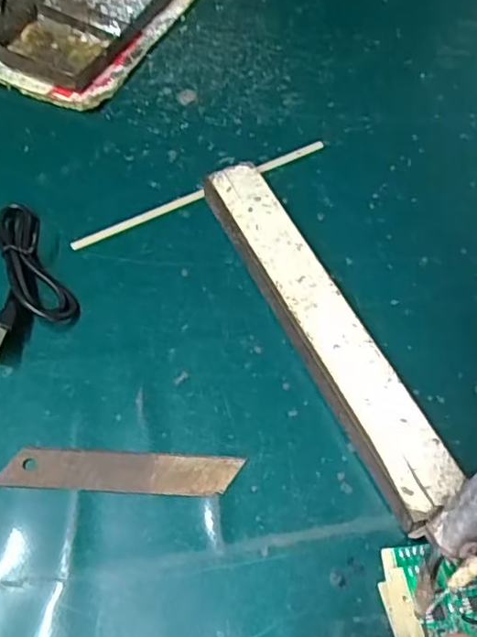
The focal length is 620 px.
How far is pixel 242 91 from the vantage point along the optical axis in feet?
1.284

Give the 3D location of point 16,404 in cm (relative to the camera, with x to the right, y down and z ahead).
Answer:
(-9.8, 3.8, 27.4)

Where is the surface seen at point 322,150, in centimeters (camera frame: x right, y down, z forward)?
(4.8, -9.5, 36.0)

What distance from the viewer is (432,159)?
353mm

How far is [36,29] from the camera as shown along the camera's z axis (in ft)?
1.330

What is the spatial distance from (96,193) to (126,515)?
182 mm

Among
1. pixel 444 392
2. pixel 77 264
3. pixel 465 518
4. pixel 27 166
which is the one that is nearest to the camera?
pixel 465 518

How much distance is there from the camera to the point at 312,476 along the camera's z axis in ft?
0.825

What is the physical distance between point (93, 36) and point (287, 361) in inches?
10.14

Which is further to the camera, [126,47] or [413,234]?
[126,47]

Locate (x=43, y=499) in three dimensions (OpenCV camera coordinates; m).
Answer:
(-0.079, 0.073, 0.247)

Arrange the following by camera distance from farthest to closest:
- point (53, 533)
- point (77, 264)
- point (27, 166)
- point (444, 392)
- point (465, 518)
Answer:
point (27, 166)
point (77, 264)
point (444, 392)
point (53, 533)
point (465, 518)

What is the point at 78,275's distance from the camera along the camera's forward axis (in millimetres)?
313

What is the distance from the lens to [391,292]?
0.303m

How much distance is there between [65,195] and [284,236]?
128mm

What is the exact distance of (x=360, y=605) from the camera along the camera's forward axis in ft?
0.731

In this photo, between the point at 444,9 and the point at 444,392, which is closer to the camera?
the point at 444,392

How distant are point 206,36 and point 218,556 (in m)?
0.334

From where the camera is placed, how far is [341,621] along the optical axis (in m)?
0.220

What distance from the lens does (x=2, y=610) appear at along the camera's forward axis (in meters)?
0.225

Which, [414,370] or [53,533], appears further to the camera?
[414,370]

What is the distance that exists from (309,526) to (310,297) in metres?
0.100

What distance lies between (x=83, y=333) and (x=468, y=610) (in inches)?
7.78
